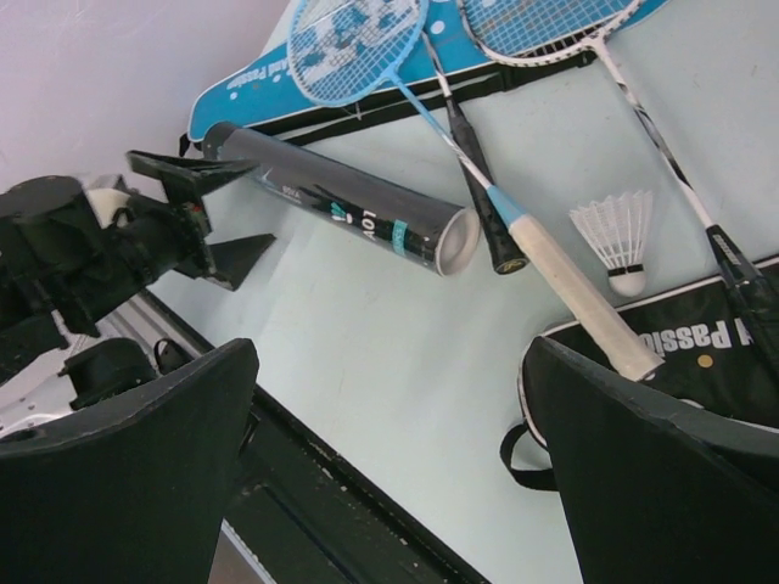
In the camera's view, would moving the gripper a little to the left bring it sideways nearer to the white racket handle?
No
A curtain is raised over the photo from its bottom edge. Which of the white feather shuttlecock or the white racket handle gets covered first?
The white racket handle
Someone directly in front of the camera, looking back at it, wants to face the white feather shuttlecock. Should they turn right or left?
Left
